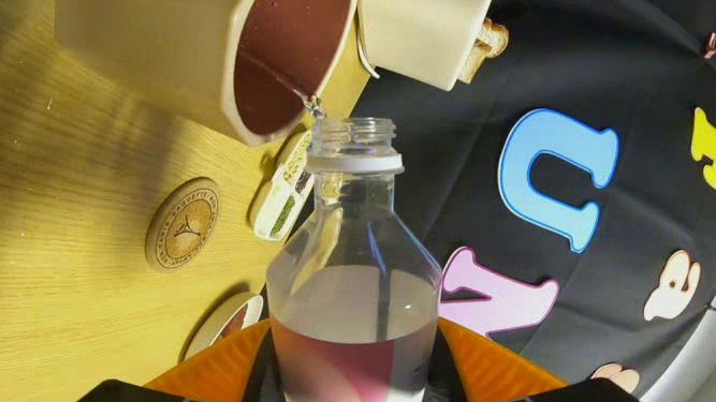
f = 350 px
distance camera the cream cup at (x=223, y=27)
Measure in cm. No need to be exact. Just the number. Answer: 7
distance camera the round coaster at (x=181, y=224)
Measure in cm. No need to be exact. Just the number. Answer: 24
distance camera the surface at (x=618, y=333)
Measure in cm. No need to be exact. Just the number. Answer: 68
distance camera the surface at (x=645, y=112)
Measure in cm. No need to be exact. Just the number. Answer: 70
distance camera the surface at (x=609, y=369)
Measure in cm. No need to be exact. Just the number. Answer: 68
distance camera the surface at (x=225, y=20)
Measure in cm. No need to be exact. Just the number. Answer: 7
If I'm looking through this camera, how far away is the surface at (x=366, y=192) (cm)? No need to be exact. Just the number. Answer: 11
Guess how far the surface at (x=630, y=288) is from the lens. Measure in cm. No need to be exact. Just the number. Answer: 68
